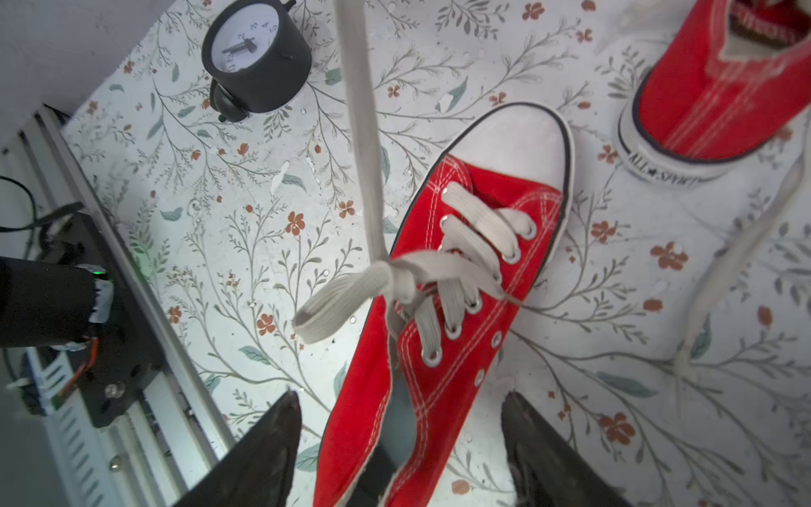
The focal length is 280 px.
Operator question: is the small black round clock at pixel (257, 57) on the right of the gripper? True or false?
False.
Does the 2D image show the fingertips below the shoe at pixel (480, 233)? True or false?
True.
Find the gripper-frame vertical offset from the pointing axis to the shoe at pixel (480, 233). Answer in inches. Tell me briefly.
The gripper should go 1.0 inches up.
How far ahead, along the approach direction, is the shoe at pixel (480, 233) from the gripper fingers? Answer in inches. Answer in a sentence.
Along the gripper's pointing direction, the shoe at pixel (480, 233) lies ahead of the fingertips by 3.0 inches.
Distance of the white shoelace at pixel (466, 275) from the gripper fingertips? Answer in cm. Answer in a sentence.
The gap from the gripper tips to the white shoelace at pixel (466, 275) is around 6.0 centimeters.
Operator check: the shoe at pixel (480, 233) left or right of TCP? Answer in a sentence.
Aligning the TCP with the shoe at pixel (480, 233) requires a shift to the right.
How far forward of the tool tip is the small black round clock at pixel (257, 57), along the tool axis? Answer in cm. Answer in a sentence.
Along the gripper's pointing direction, the small black round clock at pixel (257, 57) lies ahead of the fingertips by 21.7 centimeters.
